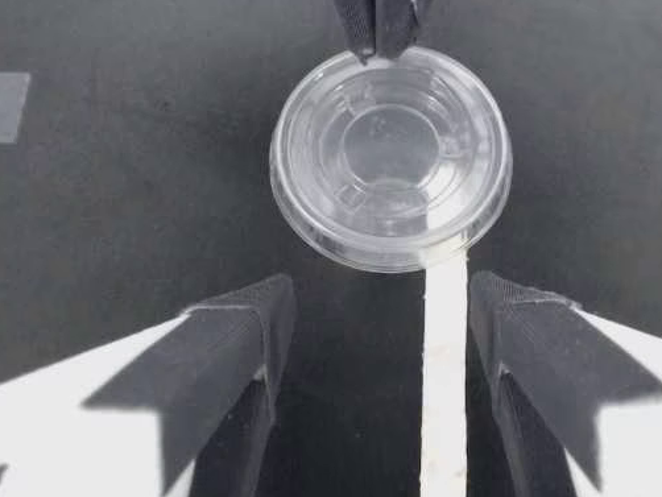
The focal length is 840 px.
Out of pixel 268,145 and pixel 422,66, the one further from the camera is pixel 268,145.
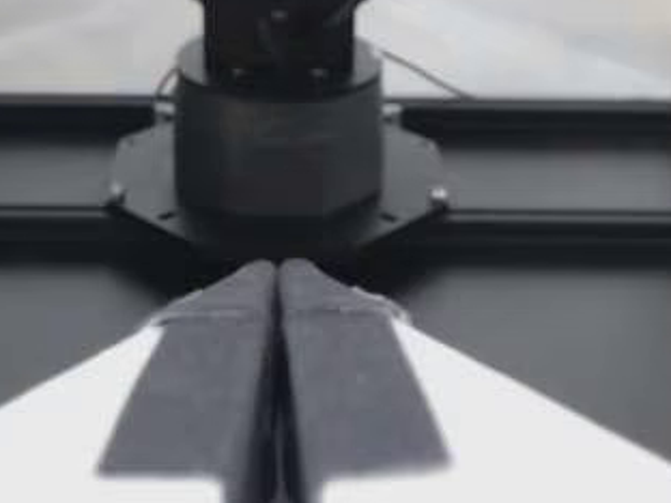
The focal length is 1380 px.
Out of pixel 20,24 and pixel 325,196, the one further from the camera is pixel 20,24.
